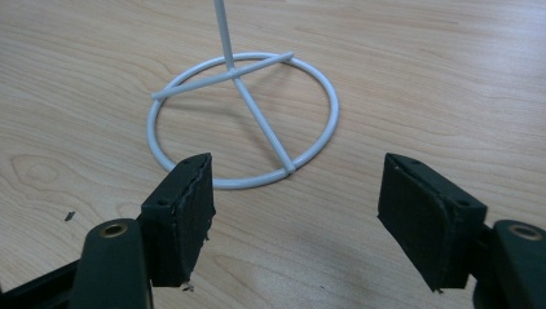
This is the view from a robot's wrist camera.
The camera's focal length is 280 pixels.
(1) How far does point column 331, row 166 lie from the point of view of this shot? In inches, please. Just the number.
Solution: 6.6
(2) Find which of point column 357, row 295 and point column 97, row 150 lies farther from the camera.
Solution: point column 97, row 150
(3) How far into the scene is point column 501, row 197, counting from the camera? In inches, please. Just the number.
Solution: 5.8
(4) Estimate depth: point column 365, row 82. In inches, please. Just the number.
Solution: 8.4
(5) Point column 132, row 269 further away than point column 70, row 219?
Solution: No
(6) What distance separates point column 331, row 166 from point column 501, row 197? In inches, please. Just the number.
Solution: 3.5
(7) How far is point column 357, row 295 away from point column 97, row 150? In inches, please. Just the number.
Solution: 7.1
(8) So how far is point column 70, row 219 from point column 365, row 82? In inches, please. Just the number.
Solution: 8.4
